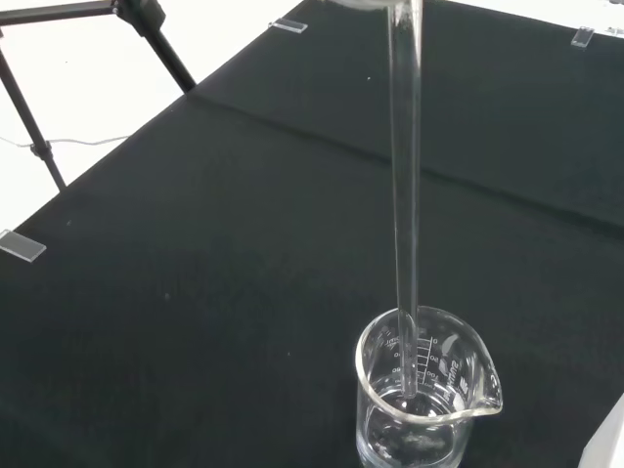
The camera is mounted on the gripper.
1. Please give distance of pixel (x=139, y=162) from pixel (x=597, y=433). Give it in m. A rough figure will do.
About 0.44 metres, straight-line.
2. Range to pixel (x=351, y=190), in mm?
Estimated at 545 millimetres.
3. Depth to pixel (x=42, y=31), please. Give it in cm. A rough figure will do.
It's roughly 239 centimetres from the lens.
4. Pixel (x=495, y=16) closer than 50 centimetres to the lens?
no
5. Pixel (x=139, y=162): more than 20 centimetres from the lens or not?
yes
